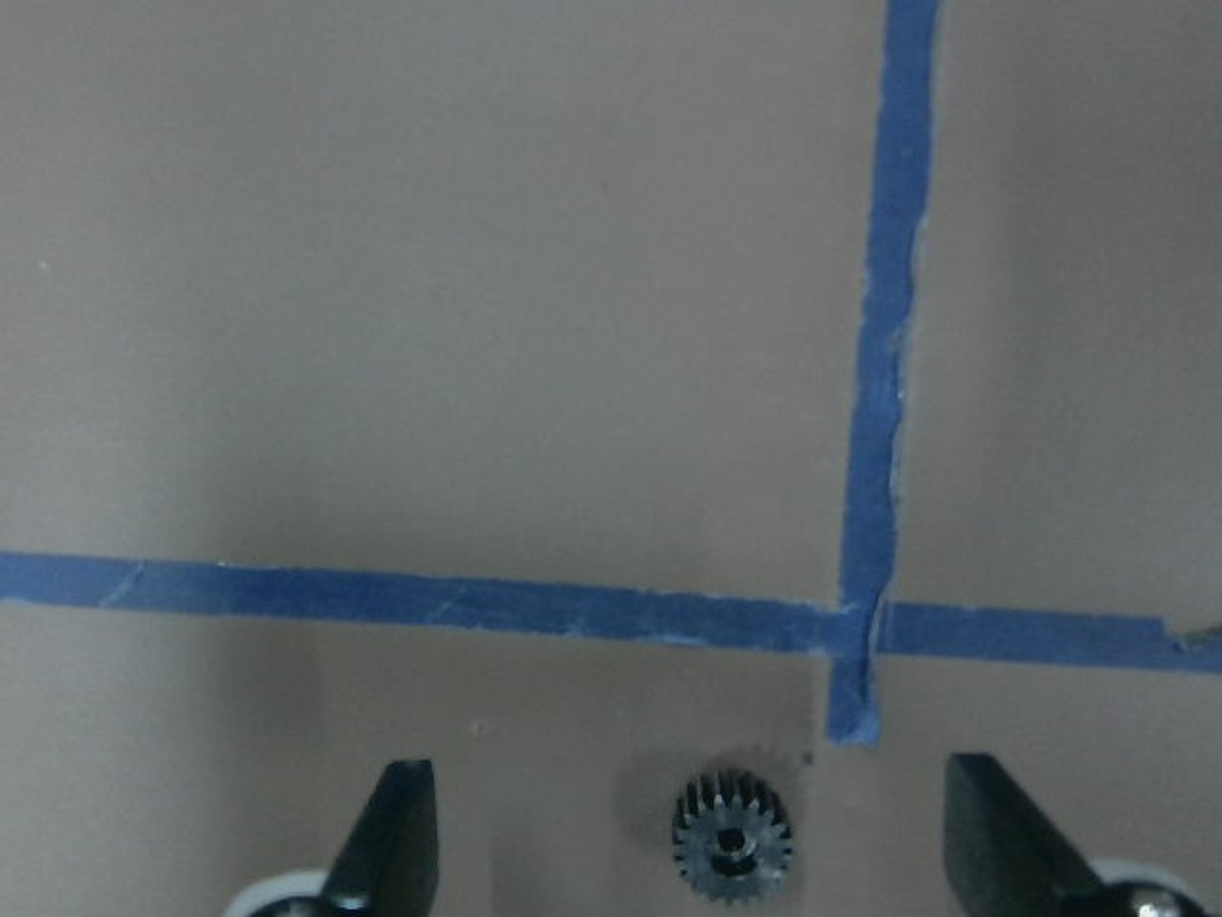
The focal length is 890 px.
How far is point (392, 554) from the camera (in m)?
0.168
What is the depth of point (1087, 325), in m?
0.157
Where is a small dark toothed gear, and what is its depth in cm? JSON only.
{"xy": [732, 835], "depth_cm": 16.5}
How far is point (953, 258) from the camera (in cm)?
15.7
